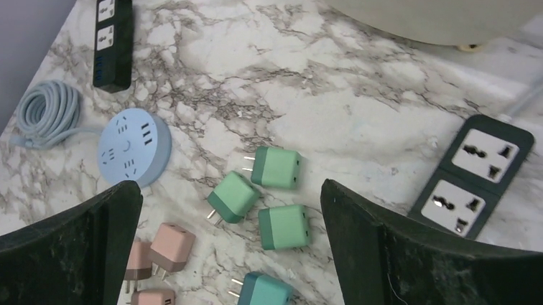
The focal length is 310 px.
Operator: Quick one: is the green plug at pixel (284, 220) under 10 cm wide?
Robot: yes
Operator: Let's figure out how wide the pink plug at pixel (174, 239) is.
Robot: 4.5 cm
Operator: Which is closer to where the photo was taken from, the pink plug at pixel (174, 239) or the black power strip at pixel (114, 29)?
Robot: the pink plug
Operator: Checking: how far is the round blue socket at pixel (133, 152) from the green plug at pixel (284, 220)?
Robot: 22.0 cm
